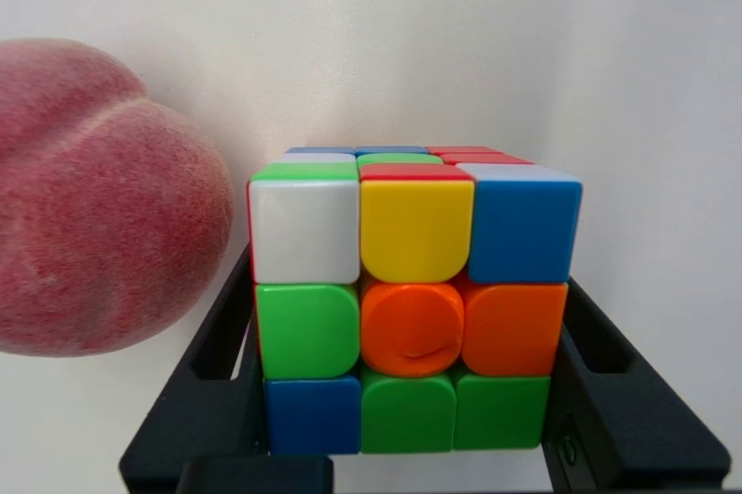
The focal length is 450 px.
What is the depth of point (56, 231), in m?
0.082
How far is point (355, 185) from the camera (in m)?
0.078
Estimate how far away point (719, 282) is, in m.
0.151
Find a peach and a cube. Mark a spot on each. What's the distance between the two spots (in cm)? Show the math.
Peach: at (54, 202), depth ~ 8.1 cm
Cube: at (411, 299), depth ~ 8.4 cm
Difference in the image plane ~ 6.7 cm
Depth difference = 8.4 - 8.1 = 0.3 cm
Straight-line distance = sqrt(difference in the image plane**2 + depth difference**2) = sqrt(6.7**2 + 0.3**2) = 6.7 cm
